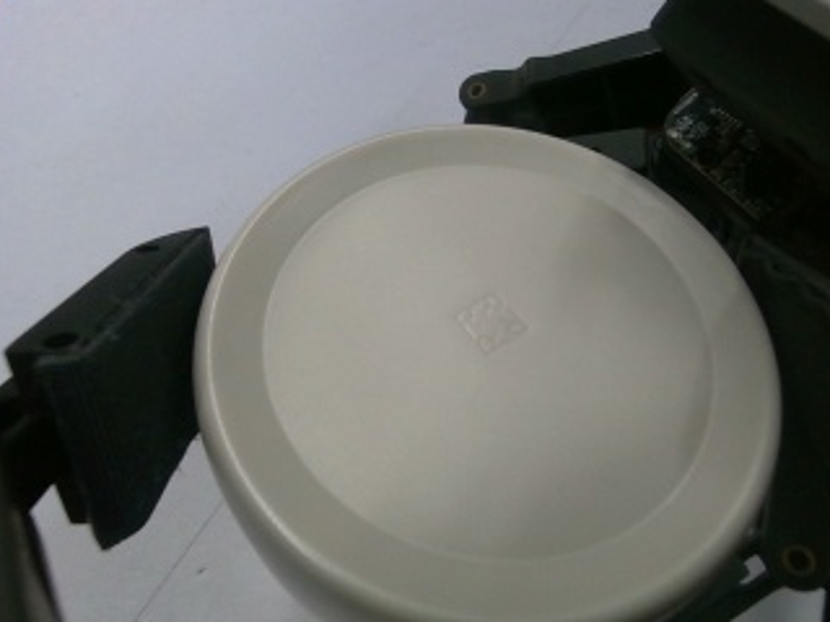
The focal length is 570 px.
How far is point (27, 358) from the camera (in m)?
0.061
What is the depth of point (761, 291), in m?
0.078
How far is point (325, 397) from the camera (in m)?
0.069
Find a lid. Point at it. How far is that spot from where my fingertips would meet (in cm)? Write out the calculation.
Where the fingertips would meet: at (463, 286), depth ≈ 10.8 cm
Lid: at (486, 371), depth ≈ 7.2 cm
Ahead = object depth − fingertip depth = 7.2 − 10.8 = -3.6 cm
Right of the fingertips ≈ 0.1 cm
Down from the fingertips ≈ 1.2 cm
Straight-line distance = √(ahead² + right² + down²) = √((-3.6)² + 0.1² + 1.2²) = 3.8 cm
